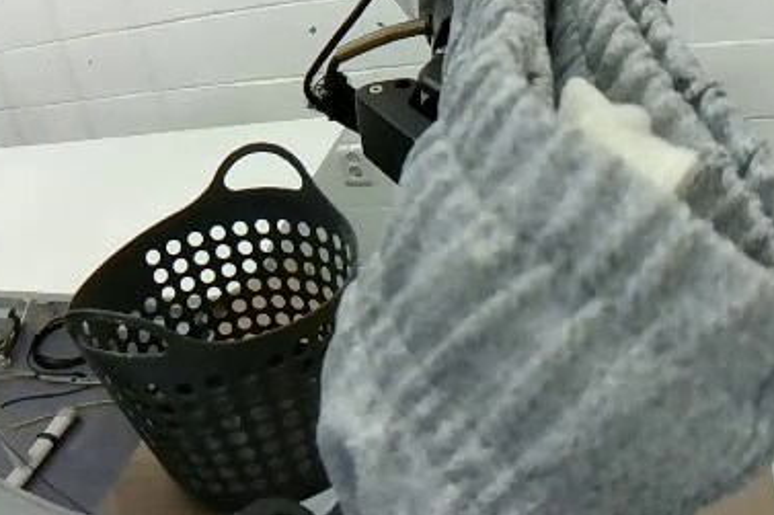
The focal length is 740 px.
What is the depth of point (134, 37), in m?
2.005
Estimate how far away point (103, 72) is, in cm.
207.8
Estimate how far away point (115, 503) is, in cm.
61.6
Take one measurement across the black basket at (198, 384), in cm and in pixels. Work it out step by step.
Real span ≈ 22.3 cm
Edges: (139, 432), (357, 258)
Span in pixels = √((357 − 139)² + (432 − 258)²) = 279 px
